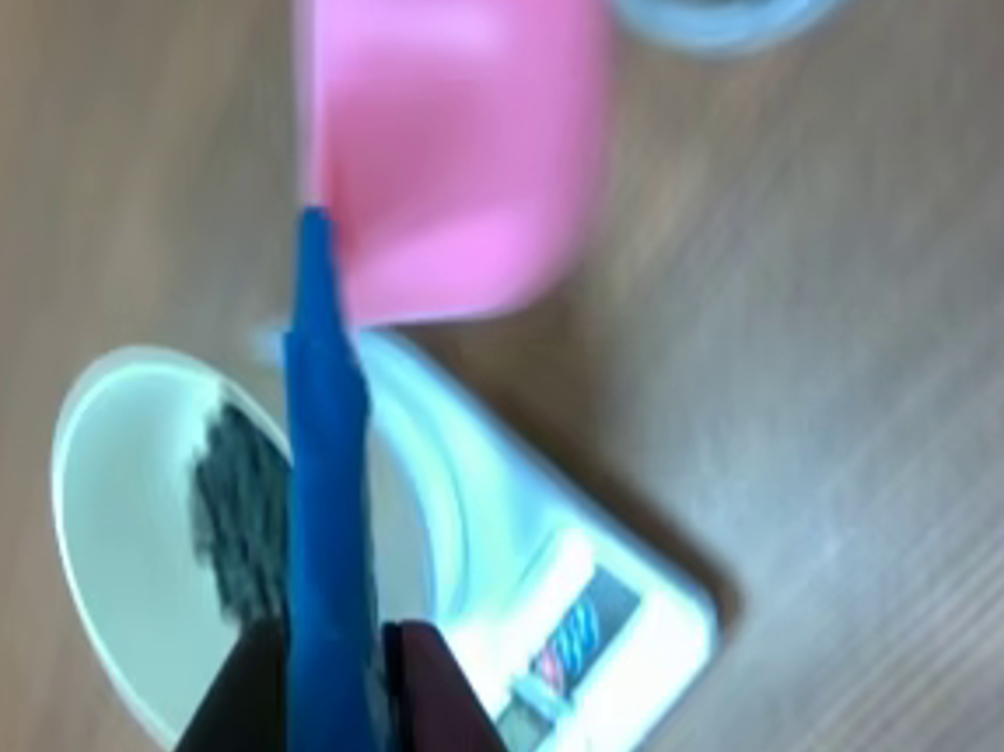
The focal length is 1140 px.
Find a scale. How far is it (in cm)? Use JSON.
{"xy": [575, 617], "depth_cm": 40.9}
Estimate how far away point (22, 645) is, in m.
0.73
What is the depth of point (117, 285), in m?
0.58
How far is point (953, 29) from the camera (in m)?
0.31
